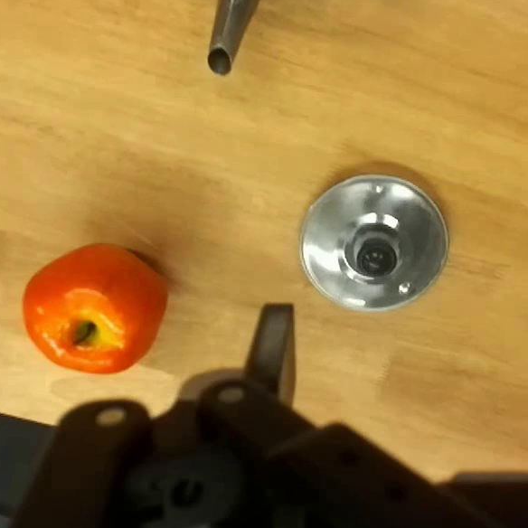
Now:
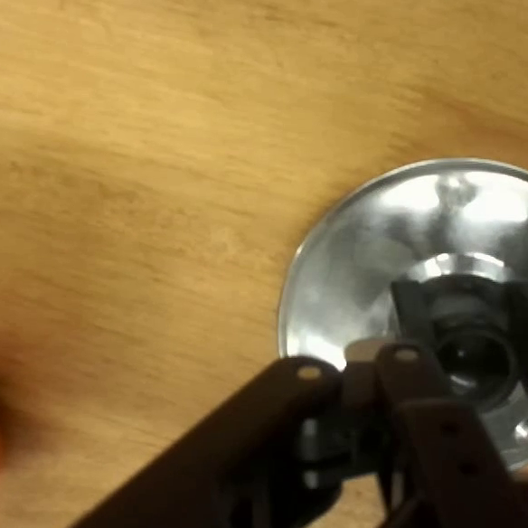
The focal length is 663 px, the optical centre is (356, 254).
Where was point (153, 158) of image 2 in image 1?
[229, 168]
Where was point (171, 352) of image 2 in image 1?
[233, 250]
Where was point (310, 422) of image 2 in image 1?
on the gripper
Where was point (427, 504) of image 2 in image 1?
on the gripper
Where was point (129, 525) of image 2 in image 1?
on the gripper
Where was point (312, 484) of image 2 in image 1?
on the gripper
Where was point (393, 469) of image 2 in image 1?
on the gripper
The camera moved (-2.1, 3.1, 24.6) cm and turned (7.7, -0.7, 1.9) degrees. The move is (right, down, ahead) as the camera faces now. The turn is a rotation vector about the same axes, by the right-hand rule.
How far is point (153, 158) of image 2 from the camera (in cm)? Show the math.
In image 1: (229, 168)
Lens distortion: small
With the camera's turn undone = (229, 168) rotated by (-7.7, 0.7, -1.9) degrees = (237, 262)
Shift in y = 262 - 158 = 104 px
Pixels from centre = 262 - 254 = 8 px
Depth = (focal length * move down - pixels from centre * move ahead) / shift = (663 * 3.1 - 8 * 24.6) / 104 = (2055.3 - 196.8) / 104 = 1858.5 / 104 = 17.9 cm
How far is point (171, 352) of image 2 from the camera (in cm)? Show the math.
In image 1: (233, 250)
Lens distortion: small
With the camera's turn undone = (233, 250) rotated by (-7.7, 0.7, -1.9) degrees = (242, 343)
Shift in x = 242 - 171 = 71 px
Pixels from centre = 242 - 356 = -114 px
Depth = (focal length * move right - pixels from centre * move ahead) / shift = (663 * (-2.1) - (-114) * 24.6) / 71 = (-1392.3 - (-2804.4)) / 71 = 1412.1 / 71 = 19.9 cm
